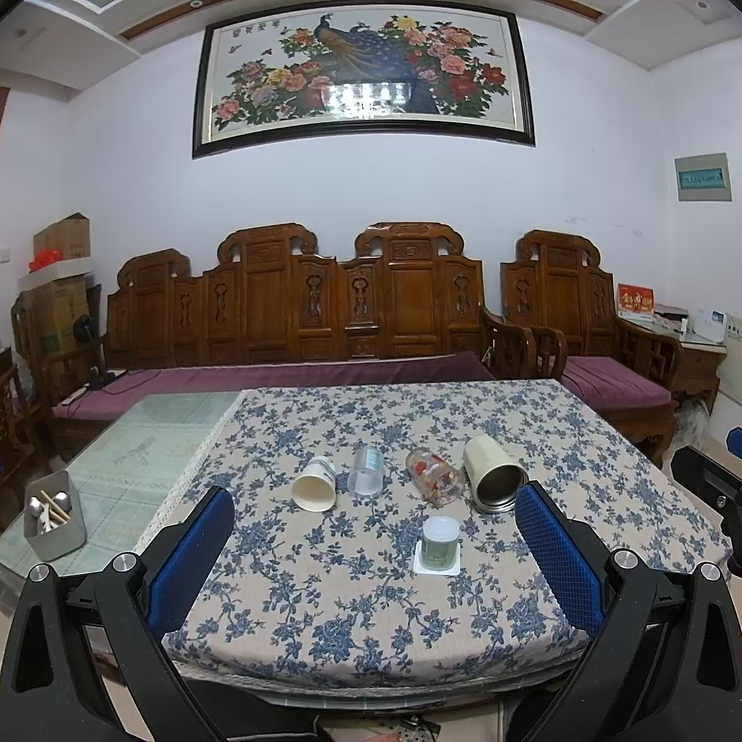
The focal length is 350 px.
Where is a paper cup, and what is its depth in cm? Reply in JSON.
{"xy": [315, 484], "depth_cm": 53.0}
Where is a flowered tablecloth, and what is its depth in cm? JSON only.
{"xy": [376, 600], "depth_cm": 37.7}
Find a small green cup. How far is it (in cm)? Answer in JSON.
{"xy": [439, 537], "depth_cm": 40.4}
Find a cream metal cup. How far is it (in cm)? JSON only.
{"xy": [492, 472], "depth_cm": 53.1}
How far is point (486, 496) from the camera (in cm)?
52.7
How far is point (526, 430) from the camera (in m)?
0.756
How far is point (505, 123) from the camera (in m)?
1.347
